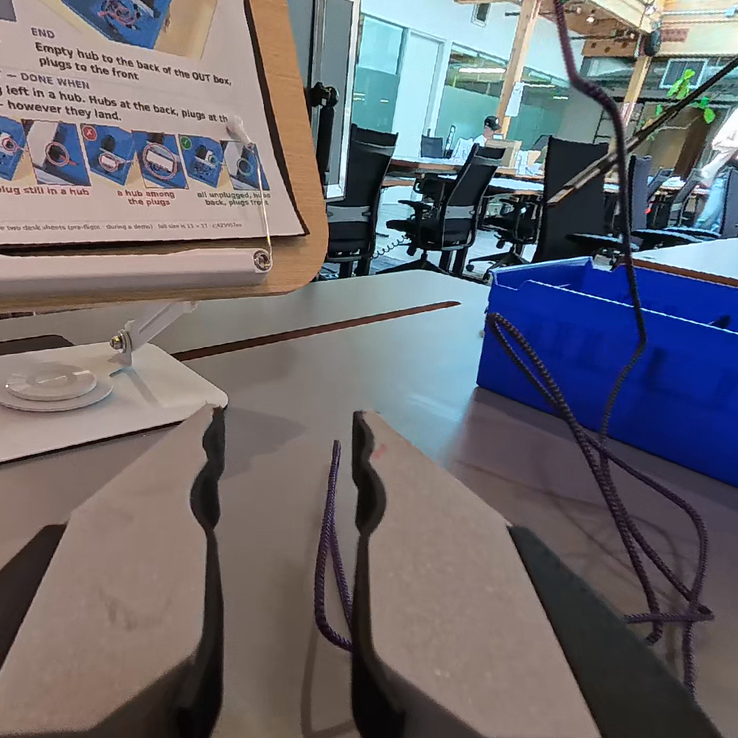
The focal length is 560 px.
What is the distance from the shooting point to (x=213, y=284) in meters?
0.33

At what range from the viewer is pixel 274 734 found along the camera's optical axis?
7.08 inches

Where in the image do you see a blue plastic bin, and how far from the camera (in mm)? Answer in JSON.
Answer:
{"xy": [709, 403], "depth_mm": 428}

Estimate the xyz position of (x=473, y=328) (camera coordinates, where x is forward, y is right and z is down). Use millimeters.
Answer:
(737, 120, -42)

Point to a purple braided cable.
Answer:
(637, 519)

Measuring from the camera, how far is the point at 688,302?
2.037 ft

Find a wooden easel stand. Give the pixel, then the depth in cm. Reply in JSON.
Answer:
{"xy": [297, 180], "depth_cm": 40.0}

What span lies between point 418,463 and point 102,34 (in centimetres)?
32.6

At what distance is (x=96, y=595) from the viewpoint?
71mm

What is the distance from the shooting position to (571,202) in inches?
97.60

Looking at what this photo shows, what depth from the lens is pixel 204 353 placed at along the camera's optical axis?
0.52 meters

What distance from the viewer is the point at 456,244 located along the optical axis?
4.39 m

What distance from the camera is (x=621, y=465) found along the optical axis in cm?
42.5

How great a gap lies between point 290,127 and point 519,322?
23.7cm

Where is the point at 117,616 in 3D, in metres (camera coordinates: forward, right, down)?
(0.068, -0.034, 0.034)
